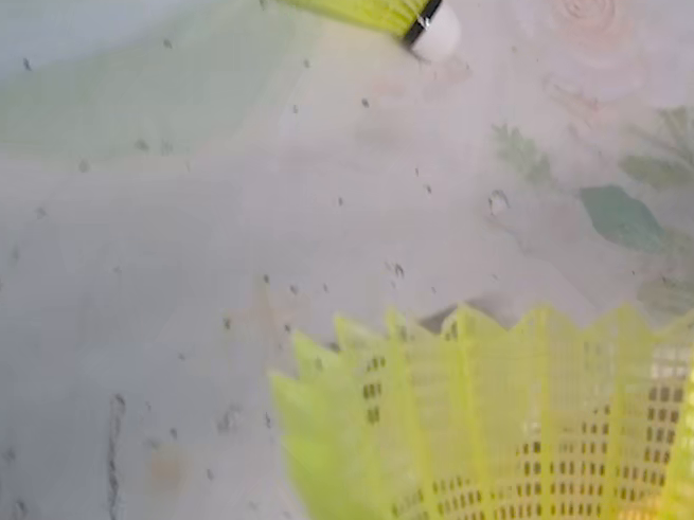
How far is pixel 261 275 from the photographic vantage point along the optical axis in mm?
302

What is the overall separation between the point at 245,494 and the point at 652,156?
0.243 meters

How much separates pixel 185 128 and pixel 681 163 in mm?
236

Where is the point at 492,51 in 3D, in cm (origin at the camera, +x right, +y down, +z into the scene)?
(7.4, -9.8, 36.1)

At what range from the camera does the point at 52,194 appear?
307 mm

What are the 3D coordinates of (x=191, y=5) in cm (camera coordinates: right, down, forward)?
(-6.0, -10.1, 34.8)

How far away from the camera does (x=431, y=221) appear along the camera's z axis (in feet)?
1.047

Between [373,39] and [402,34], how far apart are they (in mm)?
16

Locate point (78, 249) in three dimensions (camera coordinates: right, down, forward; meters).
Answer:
(-0.090, -0.002, 0.299)

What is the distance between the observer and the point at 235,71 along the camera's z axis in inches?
13.25

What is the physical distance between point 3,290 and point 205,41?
0.402ft

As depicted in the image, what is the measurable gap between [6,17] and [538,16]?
0.231 metres

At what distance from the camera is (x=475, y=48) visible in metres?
0.360

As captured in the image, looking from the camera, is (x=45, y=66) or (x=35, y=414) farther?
(x=45, y=66)

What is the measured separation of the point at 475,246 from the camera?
316 mm

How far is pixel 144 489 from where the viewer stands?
0.268 m

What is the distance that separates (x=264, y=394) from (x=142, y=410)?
39 millimetres

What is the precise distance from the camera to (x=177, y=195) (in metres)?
0.311

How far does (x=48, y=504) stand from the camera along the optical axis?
264 millimetres
